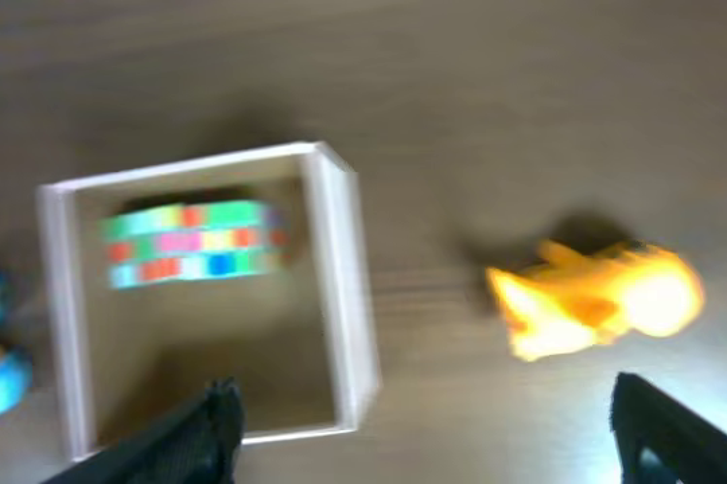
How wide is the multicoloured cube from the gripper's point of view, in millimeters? Around 56 mm.
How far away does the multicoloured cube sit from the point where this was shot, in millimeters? Around 330 mm.
